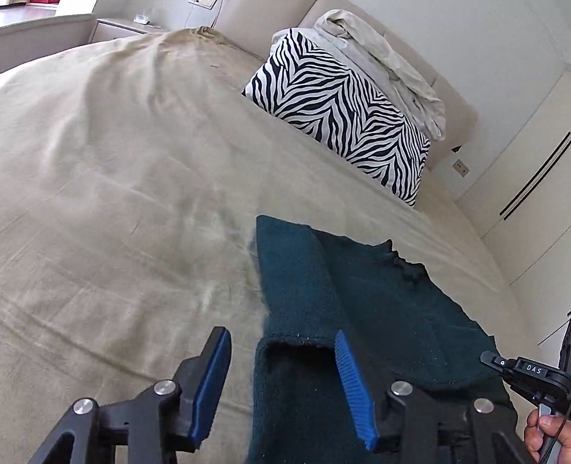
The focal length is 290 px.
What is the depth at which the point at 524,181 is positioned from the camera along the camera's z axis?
1.588 meters

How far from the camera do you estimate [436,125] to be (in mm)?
897

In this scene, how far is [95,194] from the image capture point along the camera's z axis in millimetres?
198

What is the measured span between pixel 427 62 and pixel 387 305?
6.143 feet

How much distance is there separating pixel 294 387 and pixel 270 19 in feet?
5.608

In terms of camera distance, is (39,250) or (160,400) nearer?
(160,400)

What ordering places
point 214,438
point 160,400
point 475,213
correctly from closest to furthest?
point 160,400 < point 214,438 < point 475,213

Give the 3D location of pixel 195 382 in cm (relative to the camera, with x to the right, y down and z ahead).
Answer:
(-2.7, 4.5, 7.5)

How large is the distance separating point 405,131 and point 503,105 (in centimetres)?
168.6

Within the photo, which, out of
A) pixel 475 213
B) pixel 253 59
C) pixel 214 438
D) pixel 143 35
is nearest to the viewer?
pixel 214 438

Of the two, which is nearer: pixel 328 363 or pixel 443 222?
pixel 328 363

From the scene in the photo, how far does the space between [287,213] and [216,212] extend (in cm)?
9.9

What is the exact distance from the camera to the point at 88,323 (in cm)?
13.3

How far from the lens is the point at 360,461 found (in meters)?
0.155

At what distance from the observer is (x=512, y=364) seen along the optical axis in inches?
10.63

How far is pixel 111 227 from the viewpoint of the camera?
187 mm

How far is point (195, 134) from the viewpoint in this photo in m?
0.366

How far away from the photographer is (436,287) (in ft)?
1.430

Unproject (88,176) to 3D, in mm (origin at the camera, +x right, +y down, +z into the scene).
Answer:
(-171, -52, 206)

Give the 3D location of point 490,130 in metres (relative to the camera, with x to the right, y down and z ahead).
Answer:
(1.590, -0.829, 1.730)

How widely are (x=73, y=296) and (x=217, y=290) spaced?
0.356ft

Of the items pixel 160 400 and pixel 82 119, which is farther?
pixel 82 119

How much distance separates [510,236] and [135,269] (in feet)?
7.307
